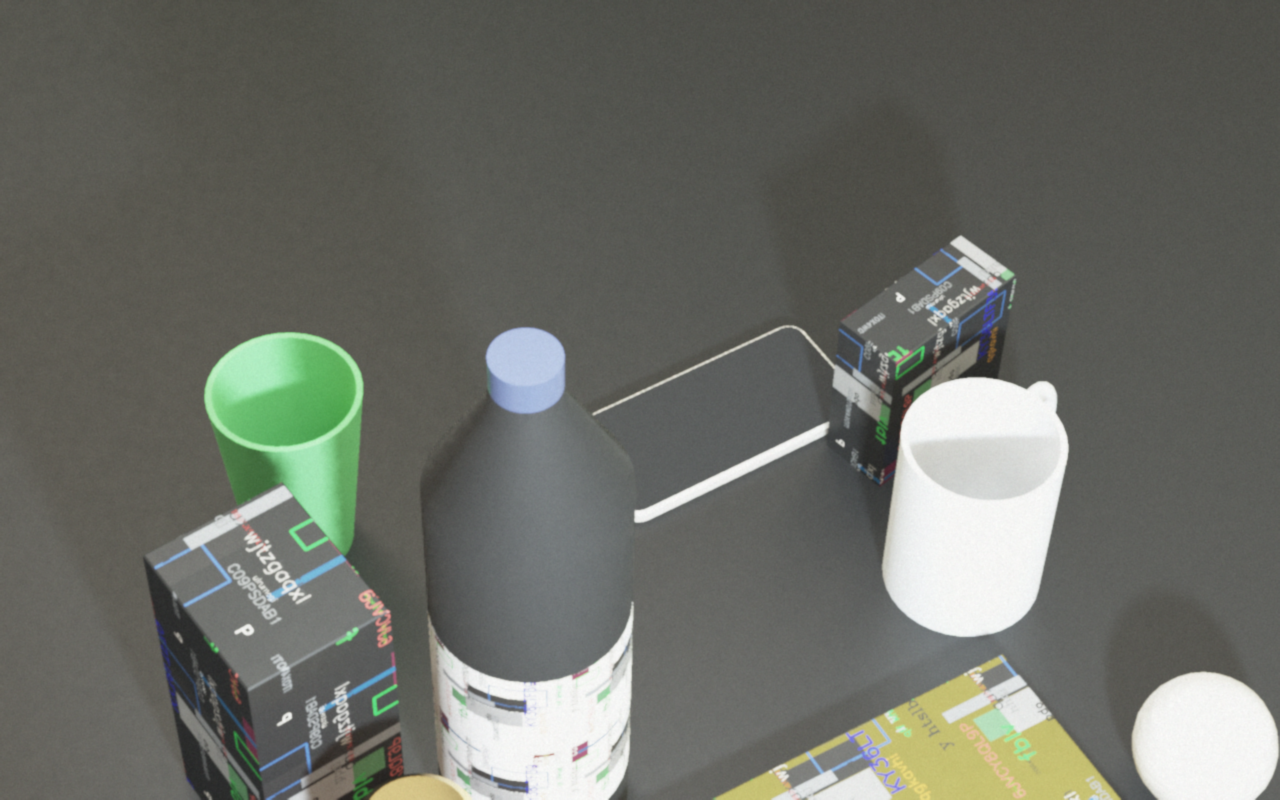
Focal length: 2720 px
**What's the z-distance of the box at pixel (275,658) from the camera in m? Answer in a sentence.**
Judging by eye, the box at pixel (275,658) is 1.12 m from the camera.

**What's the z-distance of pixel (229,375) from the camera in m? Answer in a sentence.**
Judging by eye, pixel (229,375) is 1.31 m from the camera.

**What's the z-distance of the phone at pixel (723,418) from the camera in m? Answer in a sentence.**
Judging by eye, the phone at pixel (723,418) is 1.43 m from the camera.

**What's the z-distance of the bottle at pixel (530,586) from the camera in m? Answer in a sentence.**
Judging by eye, the bottle at pixel (530,586) is 1.09 m from the camera.

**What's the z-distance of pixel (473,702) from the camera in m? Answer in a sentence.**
Judging by eye, pixel (473,702) is 1.16 m from the camera.

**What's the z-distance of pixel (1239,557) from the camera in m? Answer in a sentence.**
Judging by eye, pixel (1239,557) is 1.38 m from the camera.

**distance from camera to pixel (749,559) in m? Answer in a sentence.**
The depth of pixel (749,559) is 1.38 m.

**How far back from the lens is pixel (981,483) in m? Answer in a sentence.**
Relative to the camera, pixel (981,483) sits at a depth of 1.37 m.

